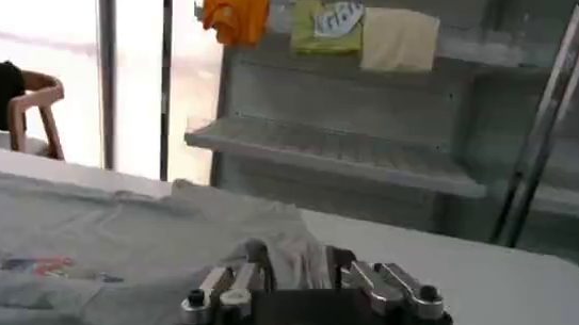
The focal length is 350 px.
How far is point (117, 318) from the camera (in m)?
0.269
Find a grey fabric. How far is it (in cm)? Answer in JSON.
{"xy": [28, 321], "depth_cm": 25.5}
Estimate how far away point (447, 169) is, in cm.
110.5
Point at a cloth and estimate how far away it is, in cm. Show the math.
Pixel: (400, 30)
Opposite edges: (362, 38), (436, 43)
Apparent size = √((436 - 362)² + (43 - 38)²) = 74 px
True size ≈ 18.9 cm
Distance = focal length × true size / apparent size = 350 × 18.9 / 74 = 89.4 cm
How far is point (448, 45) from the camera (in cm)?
91.0
